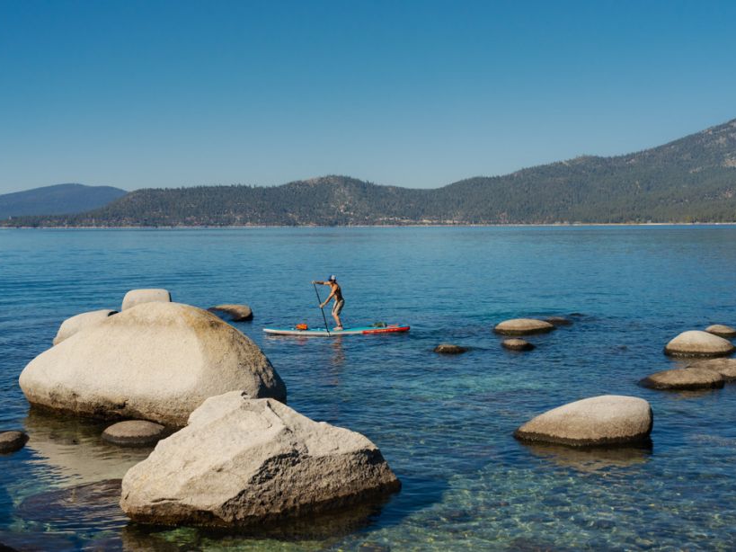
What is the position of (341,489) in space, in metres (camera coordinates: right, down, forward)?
(-0.48, 3.96, 13.44)

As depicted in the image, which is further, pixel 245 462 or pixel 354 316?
pixel 354 316

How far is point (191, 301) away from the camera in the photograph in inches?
1994

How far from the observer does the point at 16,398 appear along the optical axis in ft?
72.9

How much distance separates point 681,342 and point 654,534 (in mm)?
17164

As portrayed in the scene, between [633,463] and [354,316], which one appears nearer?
[633,463]

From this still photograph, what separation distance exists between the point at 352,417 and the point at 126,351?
20.4 feet

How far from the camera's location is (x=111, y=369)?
1903 cm

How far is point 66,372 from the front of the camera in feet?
64.7

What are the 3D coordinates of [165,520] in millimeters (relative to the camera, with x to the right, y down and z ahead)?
(-3530, 4269, 12791)

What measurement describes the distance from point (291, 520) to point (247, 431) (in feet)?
5.74

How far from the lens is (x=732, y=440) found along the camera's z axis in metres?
16.8

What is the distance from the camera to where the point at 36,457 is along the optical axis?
16767mm

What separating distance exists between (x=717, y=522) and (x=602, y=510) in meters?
1.91

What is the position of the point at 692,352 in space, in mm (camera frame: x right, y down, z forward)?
(12317, 2923, 27019)

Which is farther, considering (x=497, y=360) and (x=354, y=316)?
(x=354, y=316)

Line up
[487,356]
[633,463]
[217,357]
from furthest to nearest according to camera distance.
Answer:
[487,356], [217,357], [633,463]

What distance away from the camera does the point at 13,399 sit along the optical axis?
22123mm

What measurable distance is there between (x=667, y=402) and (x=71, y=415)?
654 inches

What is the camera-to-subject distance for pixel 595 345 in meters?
30.2

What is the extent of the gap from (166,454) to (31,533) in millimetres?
2466

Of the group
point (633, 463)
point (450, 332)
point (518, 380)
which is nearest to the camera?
point (633, 463)

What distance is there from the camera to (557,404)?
67.4 feet
